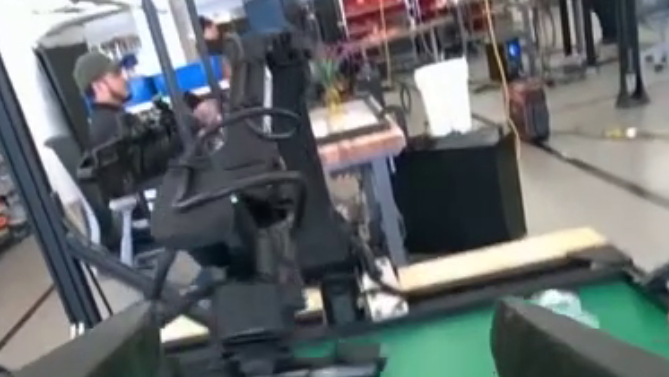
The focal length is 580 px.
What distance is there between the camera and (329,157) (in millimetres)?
2105

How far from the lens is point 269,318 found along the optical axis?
0.375 m

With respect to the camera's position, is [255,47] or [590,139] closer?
[255,47]

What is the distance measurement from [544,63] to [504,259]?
177.39 inches

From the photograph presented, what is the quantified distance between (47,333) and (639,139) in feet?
13.263

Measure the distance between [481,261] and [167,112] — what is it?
6.002 feet

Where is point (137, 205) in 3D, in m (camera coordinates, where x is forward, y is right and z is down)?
(2.347, -0.823, 0.070)

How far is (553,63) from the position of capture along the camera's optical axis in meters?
5.080

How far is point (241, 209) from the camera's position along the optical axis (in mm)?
399

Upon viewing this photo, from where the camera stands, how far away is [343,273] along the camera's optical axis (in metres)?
0.778

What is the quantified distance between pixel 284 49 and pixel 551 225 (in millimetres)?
2770

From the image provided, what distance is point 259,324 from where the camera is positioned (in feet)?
1.230

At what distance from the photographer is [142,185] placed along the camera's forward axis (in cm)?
235.4

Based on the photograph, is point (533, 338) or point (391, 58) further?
point (391, 58)

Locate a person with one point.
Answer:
(113,92)

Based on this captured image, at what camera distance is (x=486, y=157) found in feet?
8.982

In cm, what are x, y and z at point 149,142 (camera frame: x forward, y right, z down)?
(239.1, -77.8, -19.2)
